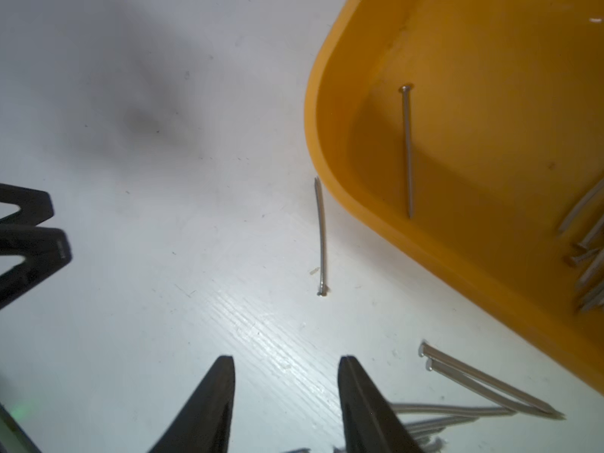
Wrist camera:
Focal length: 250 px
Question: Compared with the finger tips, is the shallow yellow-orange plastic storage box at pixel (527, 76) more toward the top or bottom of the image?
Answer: The shallow yellow-orange plastic storage box at pixel (527, 76) is closer to the top edge than the finger tips.

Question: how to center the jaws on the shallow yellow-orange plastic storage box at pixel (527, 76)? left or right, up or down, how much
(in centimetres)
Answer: Slide 13.3 centimeters right and 9.3 centimeters up.

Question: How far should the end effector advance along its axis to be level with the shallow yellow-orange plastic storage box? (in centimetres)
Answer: Roughly 9.9 centimeters ahead of the tips.

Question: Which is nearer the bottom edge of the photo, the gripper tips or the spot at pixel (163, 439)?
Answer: The spot at pixel (163, 439) is nearer the bottom of the photo than the gripper tips.

